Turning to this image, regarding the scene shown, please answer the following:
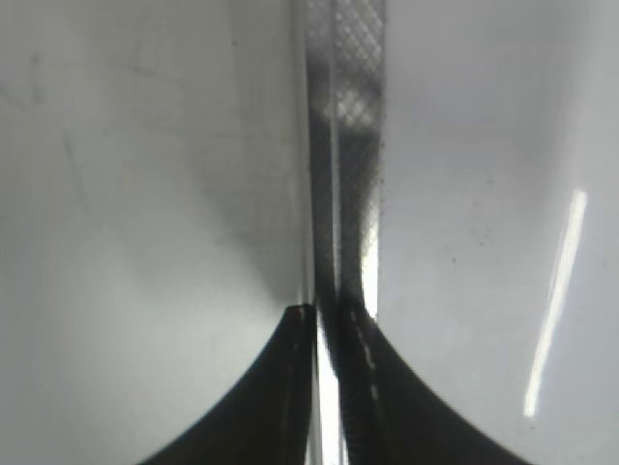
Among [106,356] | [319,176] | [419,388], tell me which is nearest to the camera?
[419,388]

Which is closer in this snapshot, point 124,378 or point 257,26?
point 257,26

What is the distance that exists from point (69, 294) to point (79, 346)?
1.6 centimetres

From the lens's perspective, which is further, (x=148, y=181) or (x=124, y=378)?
(x=124, y=378)

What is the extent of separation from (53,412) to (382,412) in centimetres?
10.2

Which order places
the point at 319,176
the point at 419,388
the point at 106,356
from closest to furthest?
the point at 419,388 < the point at 319,176 < the point at 106,356

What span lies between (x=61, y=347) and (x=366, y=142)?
9.2 centimetres

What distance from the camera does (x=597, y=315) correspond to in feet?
0.458

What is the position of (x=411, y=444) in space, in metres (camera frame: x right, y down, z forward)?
(0.014, 0.031, 0.065)

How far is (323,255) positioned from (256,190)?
0.022m

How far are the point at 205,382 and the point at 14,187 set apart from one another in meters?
0.070

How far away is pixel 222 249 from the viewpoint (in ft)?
0.382

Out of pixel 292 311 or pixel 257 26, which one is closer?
pixel 257 26

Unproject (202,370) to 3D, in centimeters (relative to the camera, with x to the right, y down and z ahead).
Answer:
(-2.9, 4.2, 13.1)

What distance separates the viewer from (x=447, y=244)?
116 mm

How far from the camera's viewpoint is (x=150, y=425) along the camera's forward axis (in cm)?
13.8

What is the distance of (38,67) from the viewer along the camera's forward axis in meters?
0.094

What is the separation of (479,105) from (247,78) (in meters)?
0.050

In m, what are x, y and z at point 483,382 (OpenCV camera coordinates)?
(0.052, 0.049, 0.142)

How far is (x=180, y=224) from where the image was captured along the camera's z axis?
0.112m

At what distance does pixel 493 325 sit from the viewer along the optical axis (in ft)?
0.435

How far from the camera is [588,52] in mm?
104

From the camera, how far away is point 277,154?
0.103 metres
